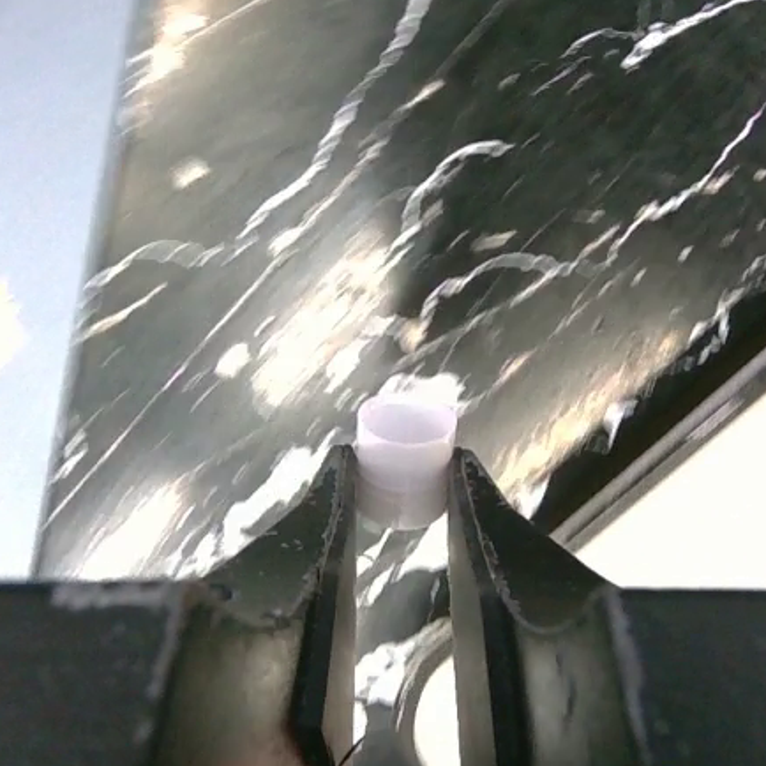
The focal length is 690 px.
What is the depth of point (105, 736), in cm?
3.0
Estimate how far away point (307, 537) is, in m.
0.096
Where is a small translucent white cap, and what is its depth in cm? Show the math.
Location: (405, 431)
Edges: (406, 394), (406, 528)
Span in the image = 528 - 394 = 134 px
Physical span: about 2.7 cm
Depth = focal length * physical span / span in the image = 690 * 2.7 / 134 = 13.9 cm
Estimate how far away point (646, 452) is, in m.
0.173
